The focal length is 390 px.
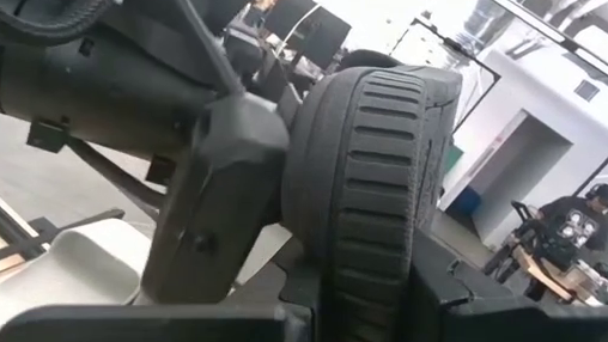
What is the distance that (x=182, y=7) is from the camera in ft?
0.43

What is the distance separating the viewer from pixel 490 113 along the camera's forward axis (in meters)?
4.44

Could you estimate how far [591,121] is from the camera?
3768mm

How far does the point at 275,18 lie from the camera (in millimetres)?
3200

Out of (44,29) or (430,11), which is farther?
(430,11)

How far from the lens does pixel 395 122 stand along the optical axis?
7.5 cm

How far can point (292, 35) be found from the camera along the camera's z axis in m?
3.08

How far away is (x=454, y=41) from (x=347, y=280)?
3.82m

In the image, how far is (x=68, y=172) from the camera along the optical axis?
217.7 cm

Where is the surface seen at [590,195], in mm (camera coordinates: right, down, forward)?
(2440, 210, 3223)

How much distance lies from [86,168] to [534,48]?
14.124 ft

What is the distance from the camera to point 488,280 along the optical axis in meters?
0.07

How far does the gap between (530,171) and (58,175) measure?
4776mm

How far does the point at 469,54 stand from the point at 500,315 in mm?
3792

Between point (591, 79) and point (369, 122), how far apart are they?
185.79 inches

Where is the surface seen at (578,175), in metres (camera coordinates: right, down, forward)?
(2.844, 0.044, 3.921)

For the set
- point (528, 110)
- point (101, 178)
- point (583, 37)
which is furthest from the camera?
point (528, 110)

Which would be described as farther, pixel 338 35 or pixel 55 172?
pixel 338 35

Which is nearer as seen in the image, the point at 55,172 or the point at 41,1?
the point at 41,1

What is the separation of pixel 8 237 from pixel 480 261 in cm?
541.9

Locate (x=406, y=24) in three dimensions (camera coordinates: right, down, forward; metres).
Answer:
(0.985, -1.411, 3.664)

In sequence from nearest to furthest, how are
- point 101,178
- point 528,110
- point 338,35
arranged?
point 101,178
point 338,35
point 528,110

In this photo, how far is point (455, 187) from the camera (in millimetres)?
5393
